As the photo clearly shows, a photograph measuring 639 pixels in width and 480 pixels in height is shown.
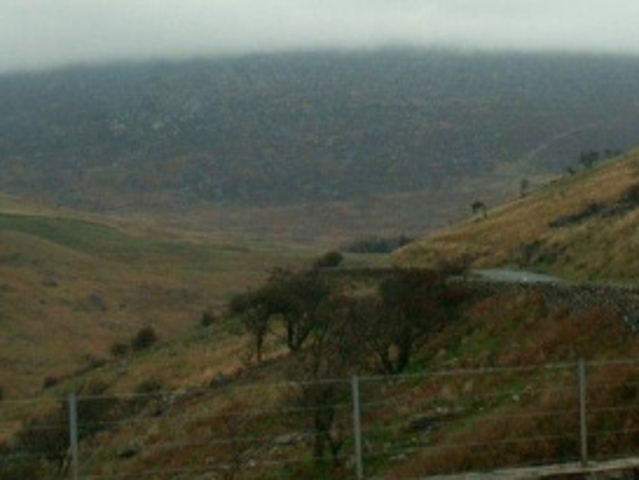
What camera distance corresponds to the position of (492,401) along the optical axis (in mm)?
29561

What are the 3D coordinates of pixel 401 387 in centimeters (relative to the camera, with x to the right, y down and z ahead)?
(228, 409, 3695)

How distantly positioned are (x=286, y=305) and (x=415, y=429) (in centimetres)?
2118

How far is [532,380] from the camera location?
3122 cm

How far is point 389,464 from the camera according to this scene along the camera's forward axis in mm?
26704

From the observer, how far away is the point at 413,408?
31.2 m

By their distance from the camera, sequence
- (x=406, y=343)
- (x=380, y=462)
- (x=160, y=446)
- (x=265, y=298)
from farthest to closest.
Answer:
1. (x=265, y=298)
2. (x=406, y=343)
3. (x=160, y=446)
4. (x=380, y=462)

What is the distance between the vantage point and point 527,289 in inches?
1780

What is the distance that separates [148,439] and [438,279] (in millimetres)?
15153

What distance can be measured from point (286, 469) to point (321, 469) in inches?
139

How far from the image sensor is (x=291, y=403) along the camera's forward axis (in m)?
28.1

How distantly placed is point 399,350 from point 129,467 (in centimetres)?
1123

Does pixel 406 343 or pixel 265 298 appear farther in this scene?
pixel 265 298

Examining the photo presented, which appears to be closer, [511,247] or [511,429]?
[511,429]

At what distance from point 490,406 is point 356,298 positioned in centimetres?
2135

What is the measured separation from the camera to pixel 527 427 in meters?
24.5

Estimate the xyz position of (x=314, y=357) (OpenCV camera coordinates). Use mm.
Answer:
(-147, 3562, 40462)

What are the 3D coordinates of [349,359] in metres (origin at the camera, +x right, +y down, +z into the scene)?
(0.93, 3.64, 40.51)

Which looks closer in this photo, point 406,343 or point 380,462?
point 380,462

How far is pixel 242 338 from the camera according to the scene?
57.4m

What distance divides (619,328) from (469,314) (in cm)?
987

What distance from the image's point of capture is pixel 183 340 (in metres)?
68.5

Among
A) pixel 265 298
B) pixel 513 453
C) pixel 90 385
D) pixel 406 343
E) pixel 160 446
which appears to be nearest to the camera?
pixel 513 453
